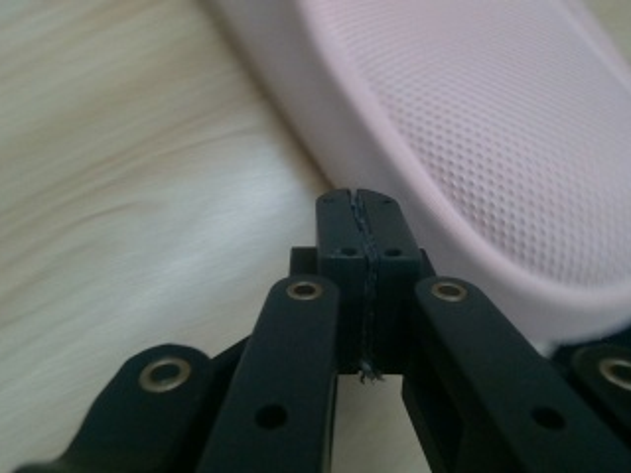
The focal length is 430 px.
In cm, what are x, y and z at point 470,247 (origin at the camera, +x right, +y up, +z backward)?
(3.5, -0.2, -9.5)

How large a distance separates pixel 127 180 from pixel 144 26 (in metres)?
0.051

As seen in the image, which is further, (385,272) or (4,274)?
(4,274)

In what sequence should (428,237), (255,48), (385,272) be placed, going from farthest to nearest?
(255,48)
(428,237)
(385,272)

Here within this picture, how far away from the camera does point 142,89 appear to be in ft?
0.398

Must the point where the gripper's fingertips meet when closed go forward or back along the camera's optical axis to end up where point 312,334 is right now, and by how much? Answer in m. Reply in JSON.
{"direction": "back", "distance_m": 0.045}

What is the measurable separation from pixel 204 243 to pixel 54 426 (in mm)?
51

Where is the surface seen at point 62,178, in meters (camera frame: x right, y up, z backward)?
(-0.065, 0.015, -0.110)

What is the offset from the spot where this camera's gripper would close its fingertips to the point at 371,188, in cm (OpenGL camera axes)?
(0.7, 0.7, 0.4)

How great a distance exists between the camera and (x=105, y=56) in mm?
123

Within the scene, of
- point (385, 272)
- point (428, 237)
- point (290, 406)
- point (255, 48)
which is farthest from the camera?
point (255, 48)

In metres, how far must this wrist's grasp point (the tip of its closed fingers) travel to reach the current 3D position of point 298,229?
0.014

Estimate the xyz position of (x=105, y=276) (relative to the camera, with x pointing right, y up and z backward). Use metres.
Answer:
(-0.050, -0.010, -0.103)

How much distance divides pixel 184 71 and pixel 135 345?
0.078m

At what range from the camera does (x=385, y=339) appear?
3.17 inches

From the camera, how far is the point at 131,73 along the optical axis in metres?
0.122

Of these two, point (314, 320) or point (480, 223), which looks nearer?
point (314, 320)

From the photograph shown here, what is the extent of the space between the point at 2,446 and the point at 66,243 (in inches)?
1.76

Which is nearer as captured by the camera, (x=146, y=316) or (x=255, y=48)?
(x=146, y=316)

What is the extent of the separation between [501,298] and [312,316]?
0.053m

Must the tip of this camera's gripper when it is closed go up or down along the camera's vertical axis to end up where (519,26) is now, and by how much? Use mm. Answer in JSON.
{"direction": "up", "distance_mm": 64}

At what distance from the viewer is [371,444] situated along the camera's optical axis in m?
0.104

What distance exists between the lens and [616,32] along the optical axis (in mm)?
162

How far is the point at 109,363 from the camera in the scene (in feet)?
0.320

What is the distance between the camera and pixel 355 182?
10.6cm

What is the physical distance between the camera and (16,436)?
0.090 m
